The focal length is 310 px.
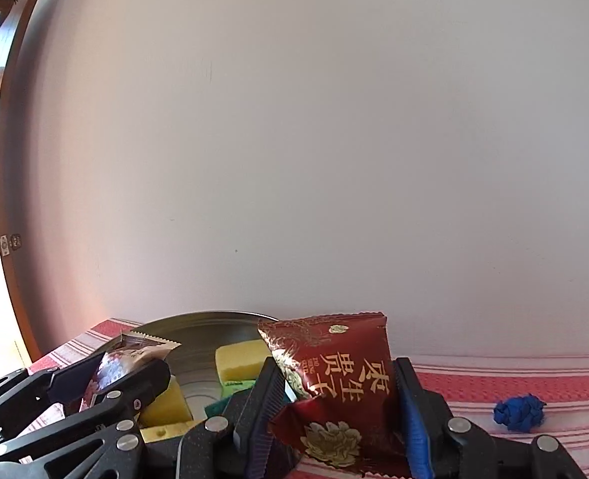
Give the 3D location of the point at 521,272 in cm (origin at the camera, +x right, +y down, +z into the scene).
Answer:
(27.0, 3.2, 29.9)

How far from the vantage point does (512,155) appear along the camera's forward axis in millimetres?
281

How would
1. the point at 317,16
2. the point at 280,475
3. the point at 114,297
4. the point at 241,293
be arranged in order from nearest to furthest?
the point at 280,475
the point at 317,16
the point at 241,293
the point at 114,297

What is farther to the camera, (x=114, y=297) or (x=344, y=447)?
(x=114, y=297)

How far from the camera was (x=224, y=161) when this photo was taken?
0.42m

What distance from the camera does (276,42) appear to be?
0.36 m

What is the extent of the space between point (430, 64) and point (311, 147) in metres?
0.18

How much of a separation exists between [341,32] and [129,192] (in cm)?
43.0

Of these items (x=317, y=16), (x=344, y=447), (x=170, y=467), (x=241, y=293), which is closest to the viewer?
(x=170, y=467)

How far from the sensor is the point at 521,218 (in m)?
0.29

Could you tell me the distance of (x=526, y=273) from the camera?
11.65 inches

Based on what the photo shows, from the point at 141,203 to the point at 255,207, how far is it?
23.4 cm

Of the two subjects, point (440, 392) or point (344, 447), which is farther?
point (440, 392)

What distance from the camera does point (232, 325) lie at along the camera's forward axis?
1.282 feet

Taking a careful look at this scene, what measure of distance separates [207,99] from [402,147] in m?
0.28

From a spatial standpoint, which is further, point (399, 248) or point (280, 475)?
point (399, 248)

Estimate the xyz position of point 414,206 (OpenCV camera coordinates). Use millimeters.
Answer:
(136, -41, 337)

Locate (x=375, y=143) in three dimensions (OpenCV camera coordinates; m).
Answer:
(0.091, -0.113, 0.341)

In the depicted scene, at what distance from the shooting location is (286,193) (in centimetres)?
39.5

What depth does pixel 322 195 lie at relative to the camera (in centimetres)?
37.7

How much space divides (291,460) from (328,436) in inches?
6.22

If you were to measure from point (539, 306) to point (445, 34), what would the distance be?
356 millimetres

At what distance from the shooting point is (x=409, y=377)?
9.3cm
